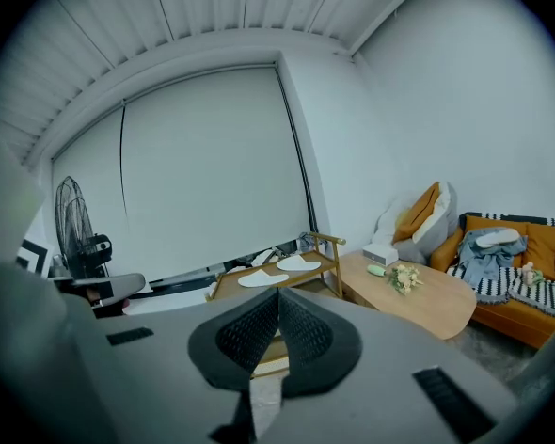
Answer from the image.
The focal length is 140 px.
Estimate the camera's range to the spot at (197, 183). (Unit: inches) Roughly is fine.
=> ~43 in.
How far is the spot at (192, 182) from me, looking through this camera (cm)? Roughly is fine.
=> ~108 cm.
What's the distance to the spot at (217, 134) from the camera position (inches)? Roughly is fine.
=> ~43 in.
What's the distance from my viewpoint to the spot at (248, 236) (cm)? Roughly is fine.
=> ~126 cm.
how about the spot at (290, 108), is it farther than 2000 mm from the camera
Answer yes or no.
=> No.
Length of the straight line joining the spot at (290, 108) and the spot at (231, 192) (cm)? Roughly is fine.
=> ~102 cm.
